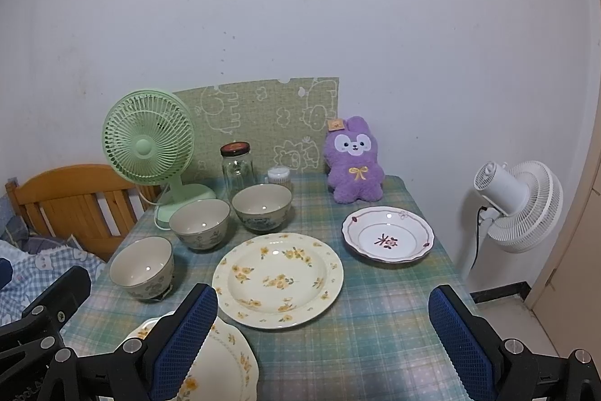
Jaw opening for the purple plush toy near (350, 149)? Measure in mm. approx. 118 mm
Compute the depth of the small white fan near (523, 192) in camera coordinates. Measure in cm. approx. 62.9 cm
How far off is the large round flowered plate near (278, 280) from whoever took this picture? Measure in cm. approx. 44.5 cm
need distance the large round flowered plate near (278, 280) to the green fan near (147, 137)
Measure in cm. approx. 37.2 cm
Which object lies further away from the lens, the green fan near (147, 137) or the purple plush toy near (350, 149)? the purple plush toy
